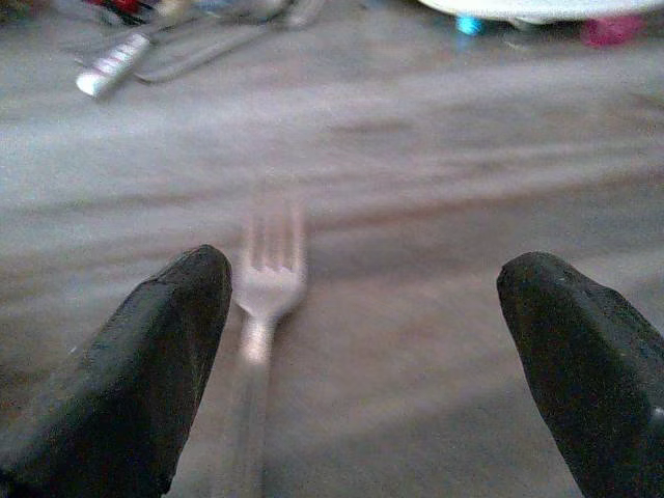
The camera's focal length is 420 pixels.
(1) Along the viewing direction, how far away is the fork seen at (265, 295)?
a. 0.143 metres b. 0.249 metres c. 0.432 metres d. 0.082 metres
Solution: a
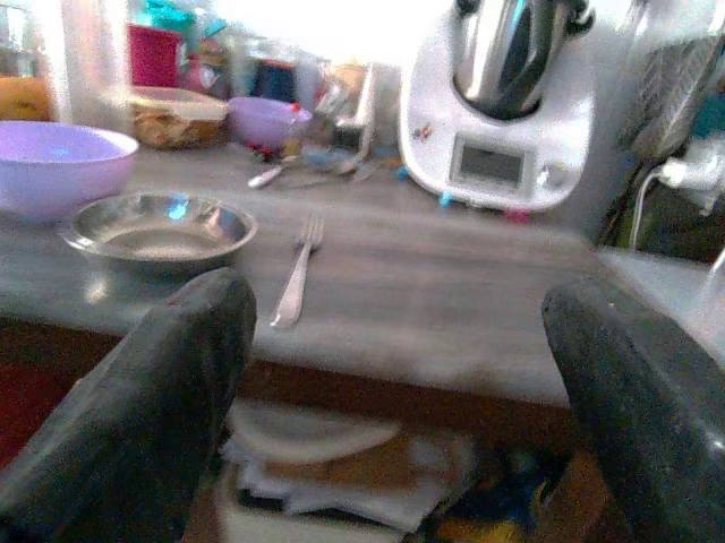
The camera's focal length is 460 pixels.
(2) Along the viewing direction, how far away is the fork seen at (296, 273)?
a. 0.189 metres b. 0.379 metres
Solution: b
